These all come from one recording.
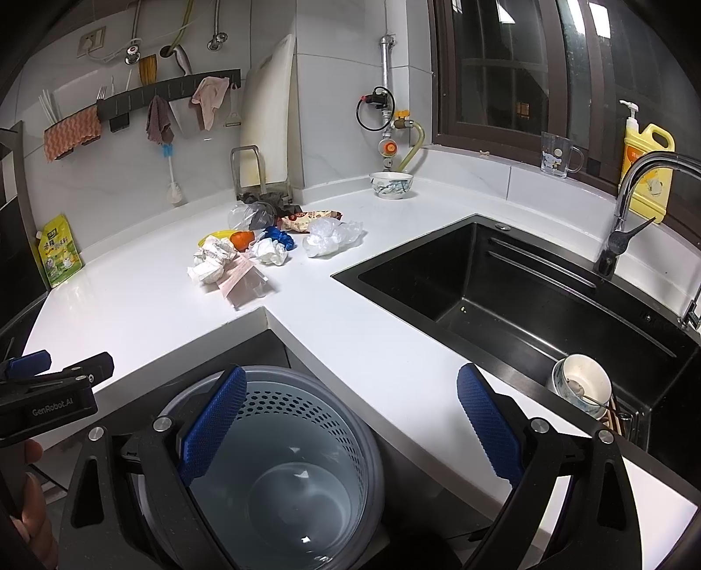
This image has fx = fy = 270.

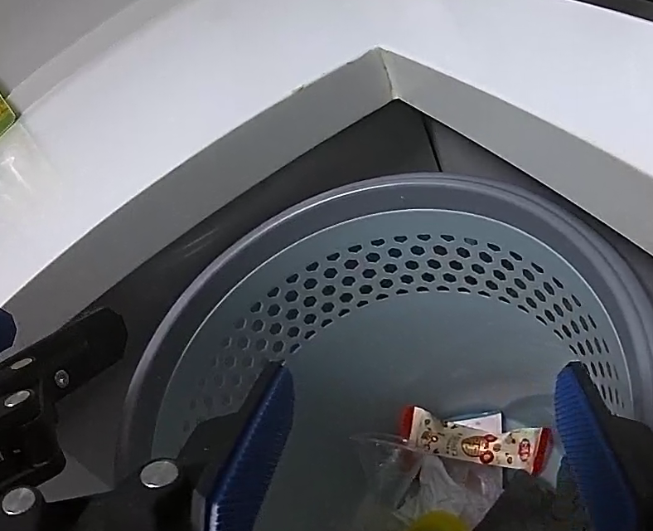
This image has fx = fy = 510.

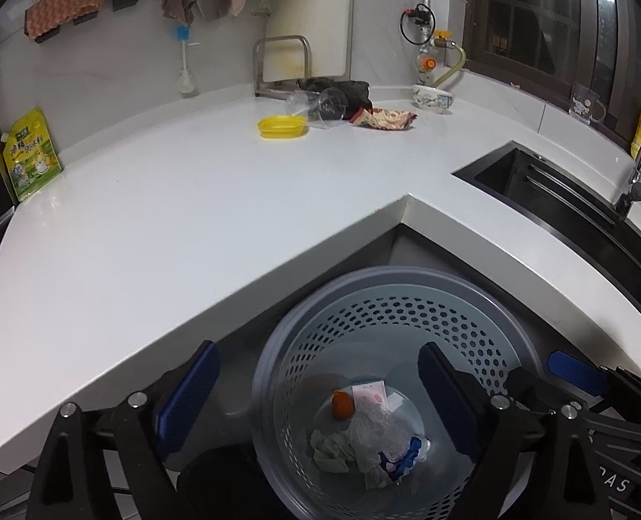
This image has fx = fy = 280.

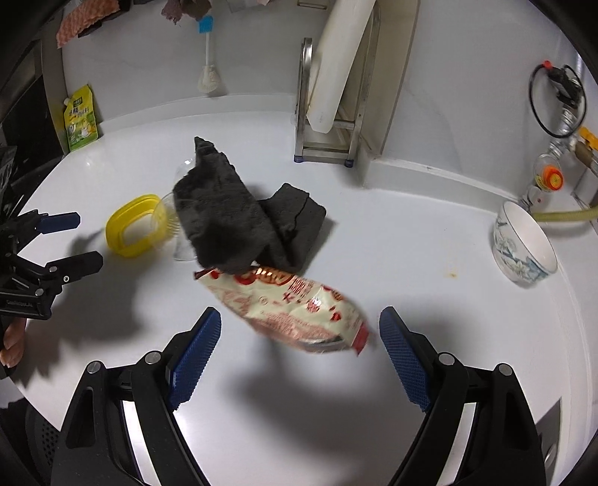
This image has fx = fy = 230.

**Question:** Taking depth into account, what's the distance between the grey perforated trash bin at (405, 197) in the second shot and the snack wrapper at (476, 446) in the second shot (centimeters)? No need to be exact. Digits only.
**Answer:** 22

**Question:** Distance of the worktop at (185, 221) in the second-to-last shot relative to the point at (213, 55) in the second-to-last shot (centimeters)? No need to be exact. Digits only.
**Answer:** 57

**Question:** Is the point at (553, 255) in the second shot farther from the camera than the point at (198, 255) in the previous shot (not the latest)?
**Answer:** Yes.

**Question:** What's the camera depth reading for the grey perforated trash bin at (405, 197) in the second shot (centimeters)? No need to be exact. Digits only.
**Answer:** 28

